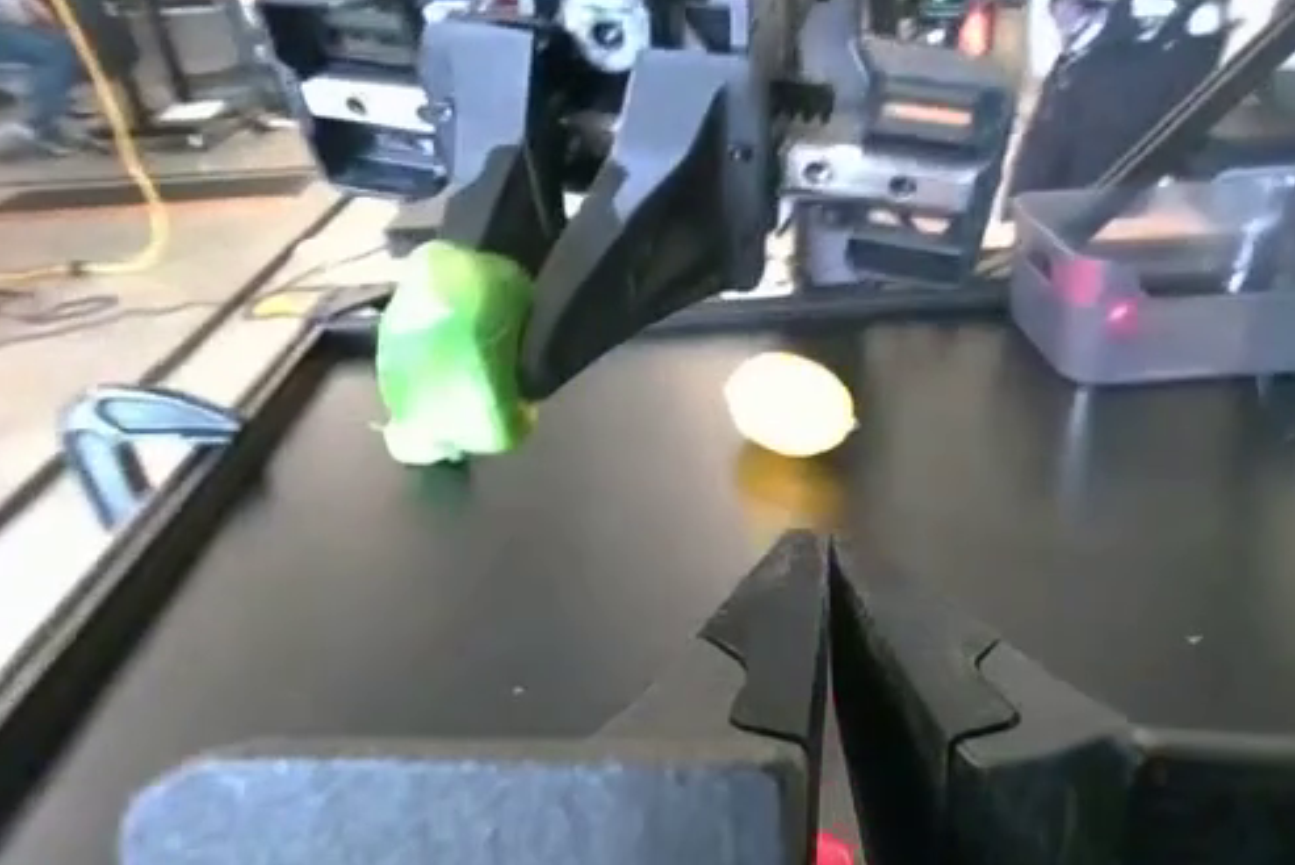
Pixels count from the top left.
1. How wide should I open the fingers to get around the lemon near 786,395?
6.5cm
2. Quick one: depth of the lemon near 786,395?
44.0cm
